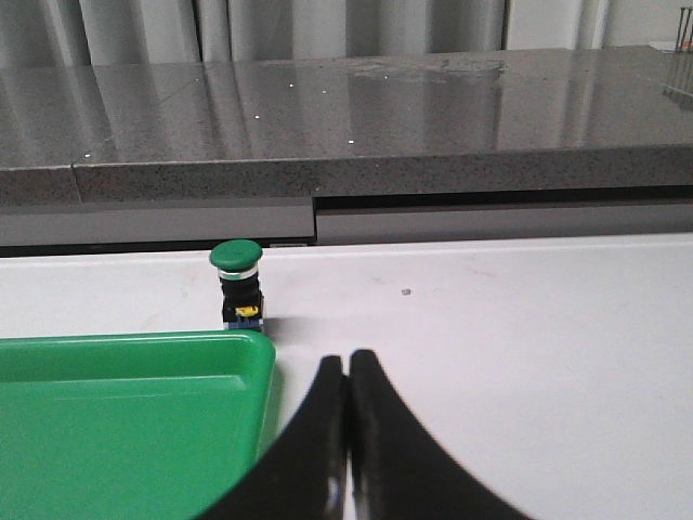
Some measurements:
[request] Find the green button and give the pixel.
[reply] <237, 284>
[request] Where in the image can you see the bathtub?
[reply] Not in this picture.
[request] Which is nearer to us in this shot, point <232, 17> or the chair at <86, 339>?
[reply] No chair visible.
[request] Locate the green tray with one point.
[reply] <131, 349>
